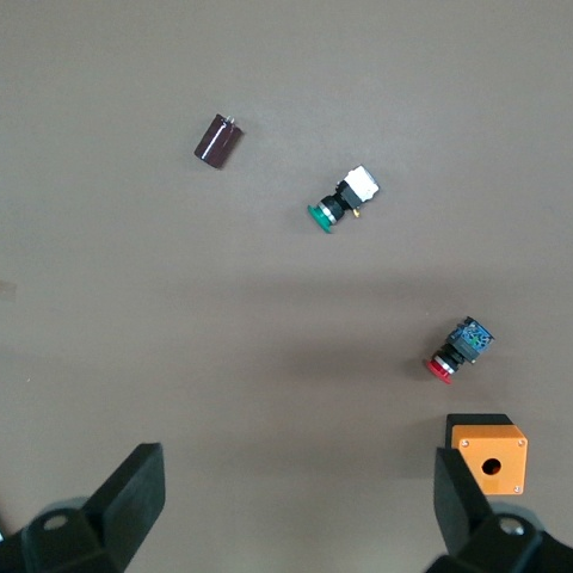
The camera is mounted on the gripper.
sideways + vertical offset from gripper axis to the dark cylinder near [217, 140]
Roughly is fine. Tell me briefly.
Approximately 11 cm to the left and 18 cm up.

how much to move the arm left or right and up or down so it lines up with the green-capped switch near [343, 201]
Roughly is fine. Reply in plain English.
2 cm to the right and 11 cm up to line up with the green-capped switch near [343, 201].

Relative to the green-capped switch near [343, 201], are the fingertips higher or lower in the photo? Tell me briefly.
The fingertips are lower in the photo.

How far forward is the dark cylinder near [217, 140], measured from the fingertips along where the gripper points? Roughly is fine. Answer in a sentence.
I'd say 36 cm.

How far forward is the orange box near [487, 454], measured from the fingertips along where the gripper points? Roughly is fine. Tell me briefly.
Something like 34 cm.

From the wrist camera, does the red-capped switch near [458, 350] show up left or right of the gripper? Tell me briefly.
Right, no doubt.

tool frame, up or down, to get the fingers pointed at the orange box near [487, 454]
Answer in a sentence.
For pointing at the orange box near [487, 454], the required vertical shift in the end effector's frame is down.

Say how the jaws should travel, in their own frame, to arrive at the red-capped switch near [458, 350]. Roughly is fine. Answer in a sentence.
The hand-frame displacement from the fingertips to the red-capped switch near [458, 350] is 16 cm to the right, 6 cm down and 37 cm forward.

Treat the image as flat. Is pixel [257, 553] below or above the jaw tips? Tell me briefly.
In the image, pixel [257, 553] is below the jaw tips.

